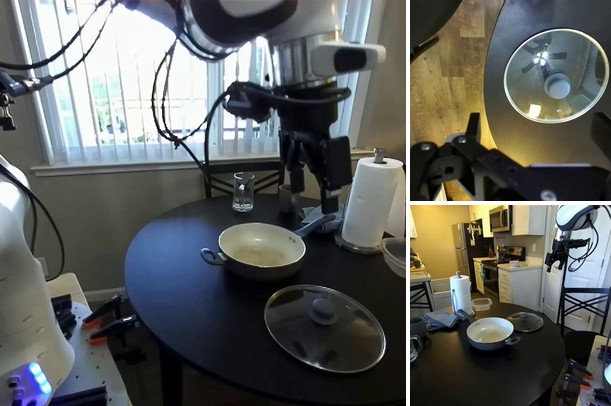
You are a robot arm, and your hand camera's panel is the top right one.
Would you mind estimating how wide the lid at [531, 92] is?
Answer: 26.9 cm
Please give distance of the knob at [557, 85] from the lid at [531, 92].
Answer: 8.5 cm
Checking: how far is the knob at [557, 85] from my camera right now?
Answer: 50.3 cm
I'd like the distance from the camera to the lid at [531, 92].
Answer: 56.7 cm
